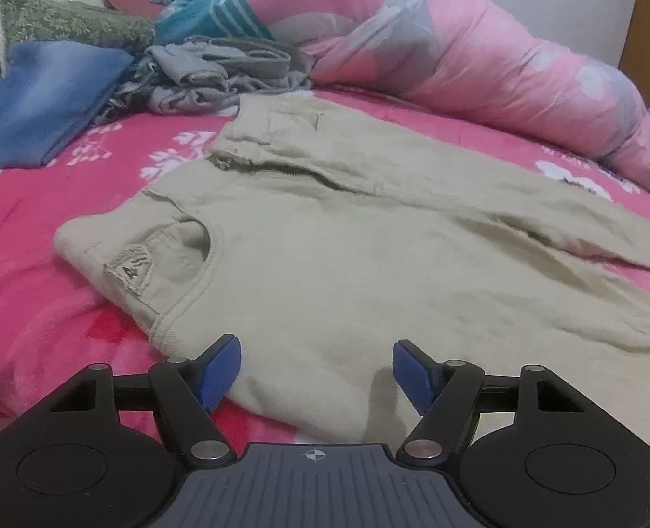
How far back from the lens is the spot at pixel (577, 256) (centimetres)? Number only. 31.8
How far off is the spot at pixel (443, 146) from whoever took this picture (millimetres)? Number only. 451
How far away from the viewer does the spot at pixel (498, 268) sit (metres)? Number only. 0.259
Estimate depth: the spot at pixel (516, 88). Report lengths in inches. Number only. 22.8
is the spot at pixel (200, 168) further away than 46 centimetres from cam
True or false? false
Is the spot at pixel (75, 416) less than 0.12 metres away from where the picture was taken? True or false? true
